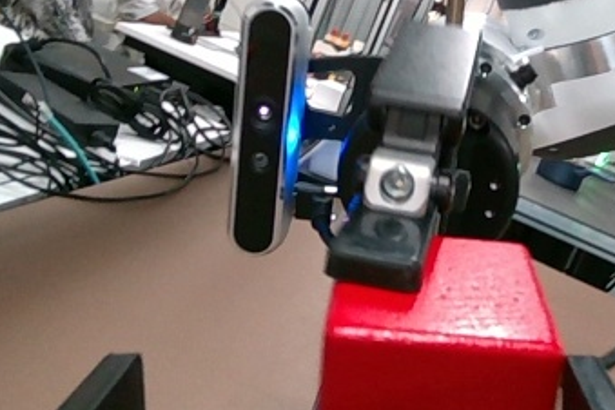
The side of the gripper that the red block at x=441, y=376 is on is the right.
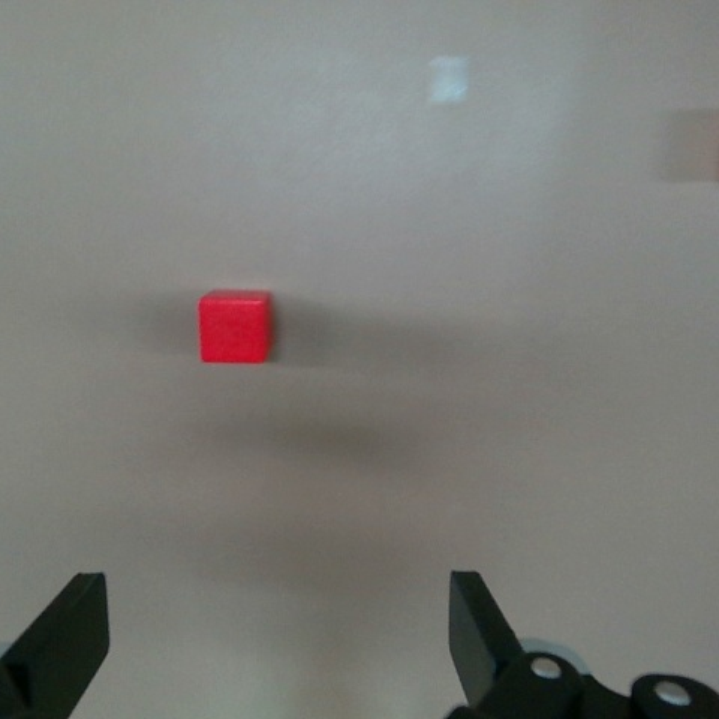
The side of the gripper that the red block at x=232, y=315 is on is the left.
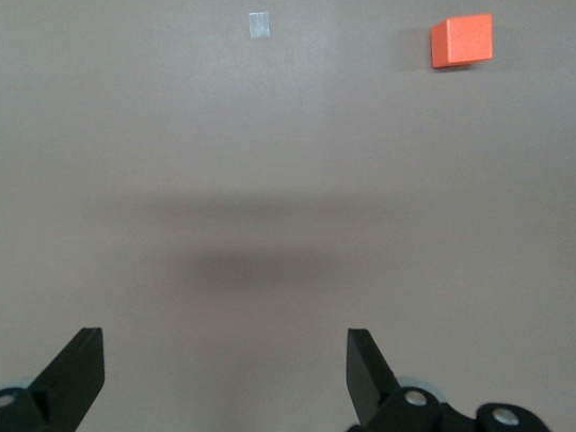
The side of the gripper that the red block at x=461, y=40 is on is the right.
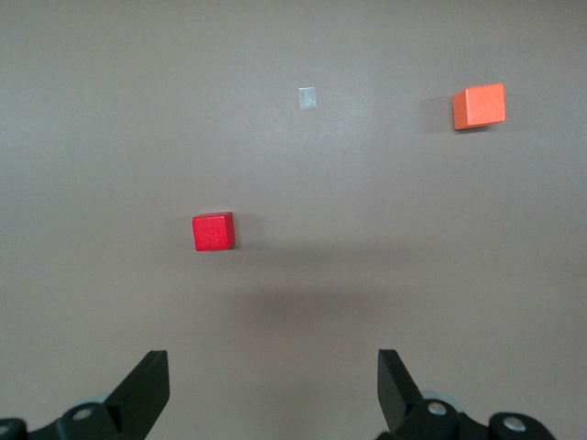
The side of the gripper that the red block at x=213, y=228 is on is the left.
